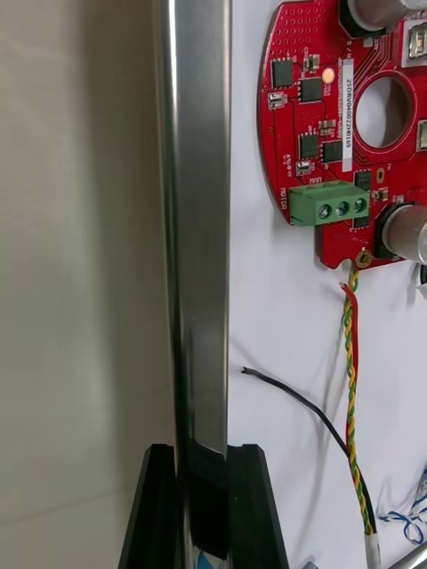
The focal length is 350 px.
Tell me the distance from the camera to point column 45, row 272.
4.2 in.
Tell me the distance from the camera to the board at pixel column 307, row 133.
4.9 in.
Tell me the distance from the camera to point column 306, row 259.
5.5 in.
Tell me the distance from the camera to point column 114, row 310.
4.7 in.
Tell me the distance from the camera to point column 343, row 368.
6.5 in.
